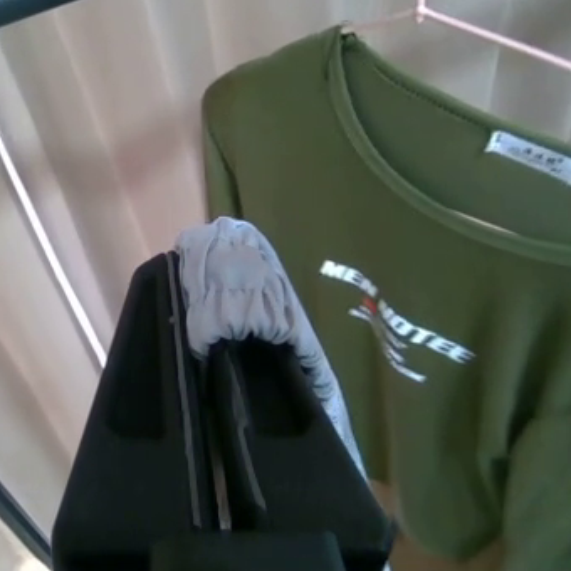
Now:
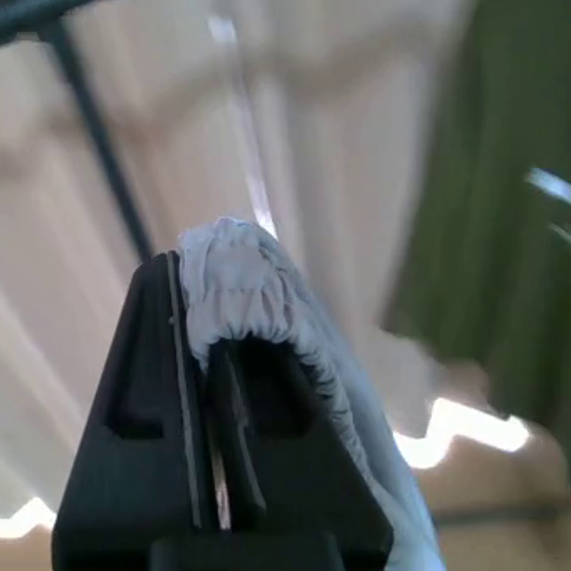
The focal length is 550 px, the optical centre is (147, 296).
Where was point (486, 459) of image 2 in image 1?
hidden
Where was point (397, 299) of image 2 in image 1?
hidden
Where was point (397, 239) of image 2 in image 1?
hidden
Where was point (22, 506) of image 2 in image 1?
out of view
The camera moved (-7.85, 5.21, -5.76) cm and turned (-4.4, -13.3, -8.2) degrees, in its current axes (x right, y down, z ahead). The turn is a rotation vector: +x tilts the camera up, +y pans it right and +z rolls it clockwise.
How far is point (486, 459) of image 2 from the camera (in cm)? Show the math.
Match in image 1: hidden, so can't triangulate
Estimated depth ≈ 107.7 cm
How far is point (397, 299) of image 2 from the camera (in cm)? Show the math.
Match in image 1: hidden, so can't triangulate
Estimated depth ≈ 81.2 cm
